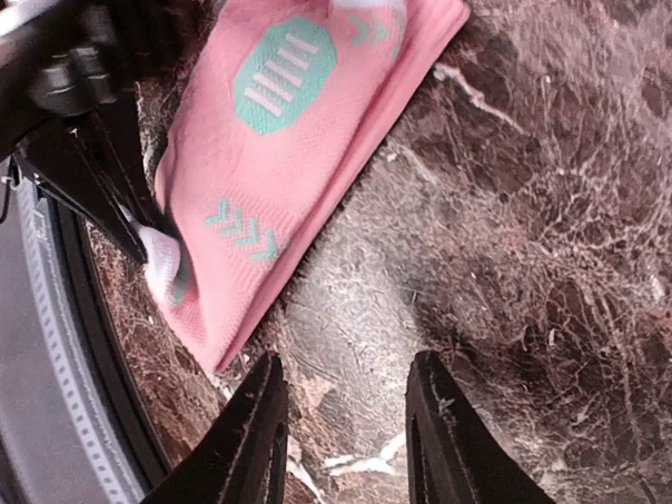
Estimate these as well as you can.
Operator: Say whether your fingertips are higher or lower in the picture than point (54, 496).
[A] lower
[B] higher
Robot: B
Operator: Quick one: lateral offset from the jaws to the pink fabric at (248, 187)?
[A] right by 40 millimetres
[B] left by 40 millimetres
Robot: B
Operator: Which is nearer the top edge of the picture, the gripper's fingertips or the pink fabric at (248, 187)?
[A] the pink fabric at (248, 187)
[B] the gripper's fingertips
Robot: A
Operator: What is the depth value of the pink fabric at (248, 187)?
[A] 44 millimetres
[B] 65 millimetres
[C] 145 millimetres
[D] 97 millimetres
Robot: C
